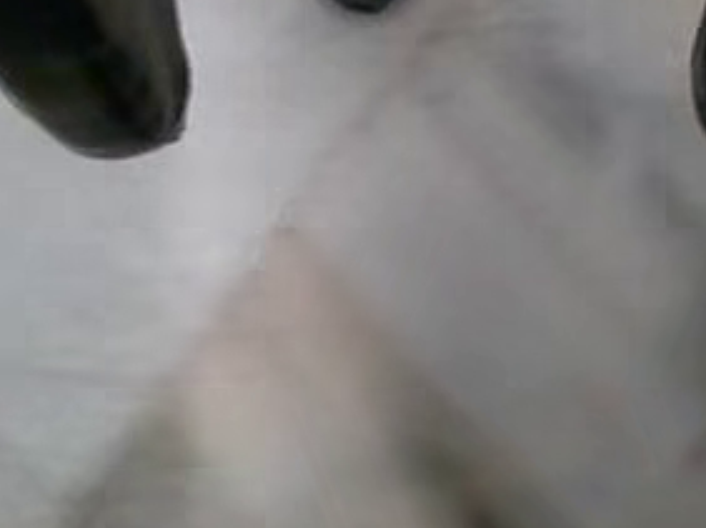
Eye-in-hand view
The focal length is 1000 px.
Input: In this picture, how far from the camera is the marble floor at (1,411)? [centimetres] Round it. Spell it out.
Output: Sixty-one centimetres.
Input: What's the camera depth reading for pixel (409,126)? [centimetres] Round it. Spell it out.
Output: Sixty centimetres.
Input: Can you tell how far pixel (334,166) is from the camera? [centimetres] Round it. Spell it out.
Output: Sixty centimetres.
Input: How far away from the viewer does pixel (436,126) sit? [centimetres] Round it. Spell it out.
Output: Sixty centimetres.
